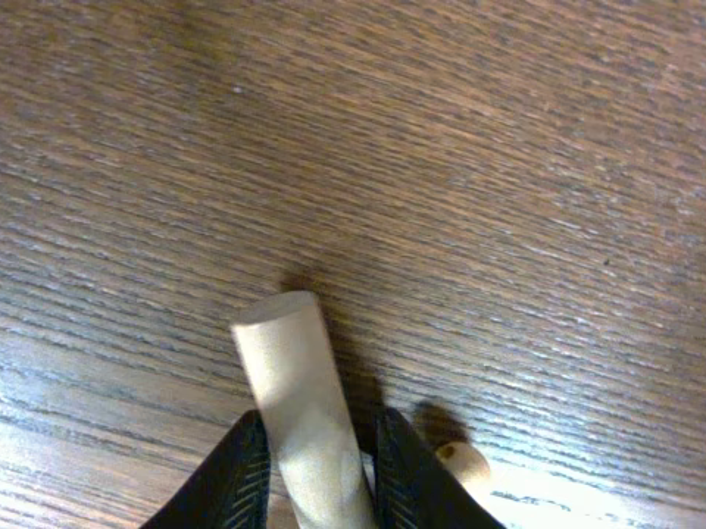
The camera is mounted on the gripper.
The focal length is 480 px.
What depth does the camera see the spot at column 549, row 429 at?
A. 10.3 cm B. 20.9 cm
A. 10.3 cm
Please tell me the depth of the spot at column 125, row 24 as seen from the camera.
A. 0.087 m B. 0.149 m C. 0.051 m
A. 0.087 m
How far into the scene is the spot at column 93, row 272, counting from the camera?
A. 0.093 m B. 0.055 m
A. 0.093 m
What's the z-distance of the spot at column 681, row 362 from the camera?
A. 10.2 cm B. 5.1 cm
A. 10.2 cm
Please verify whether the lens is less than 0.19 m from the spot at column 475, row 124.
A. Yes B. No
A. Yes
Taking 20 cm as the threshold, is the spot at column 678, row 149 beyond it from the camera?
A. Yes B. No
B. No
